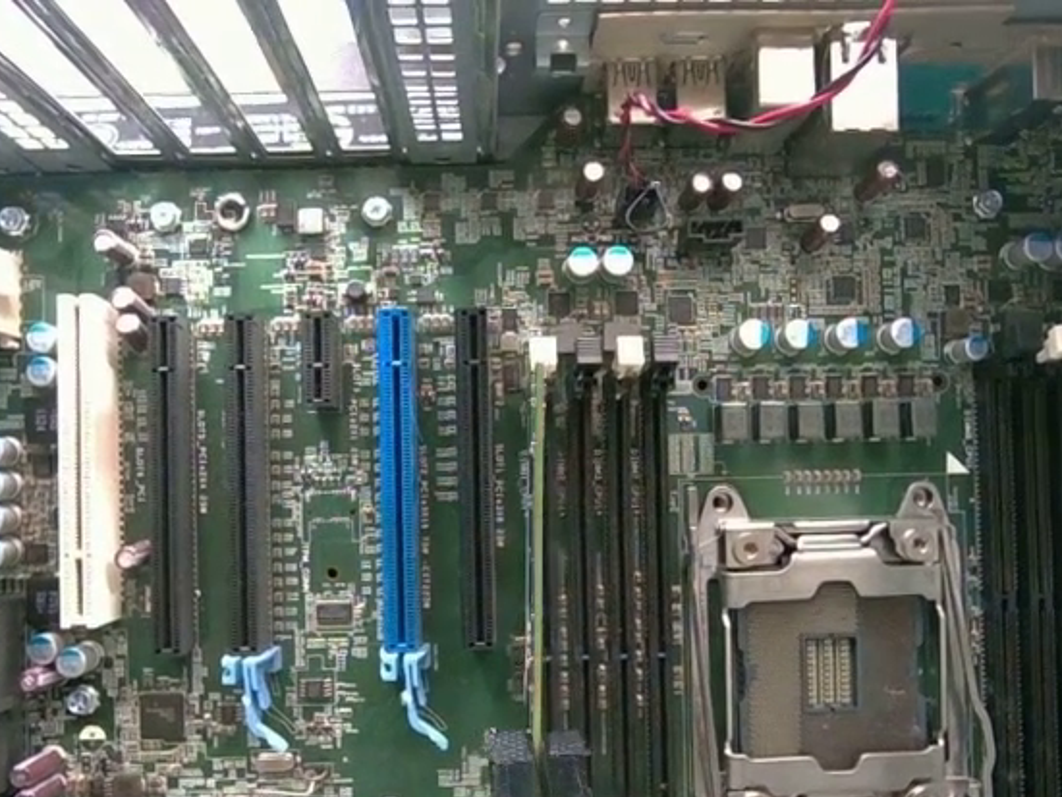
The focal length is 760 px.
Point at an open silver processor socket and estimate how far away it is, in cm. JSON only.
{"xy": [829, 666], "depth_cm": 20.7}
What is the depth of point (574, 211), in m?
0.212
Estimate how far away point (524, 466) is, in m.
0.210
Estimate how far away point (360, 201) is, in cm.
21.1
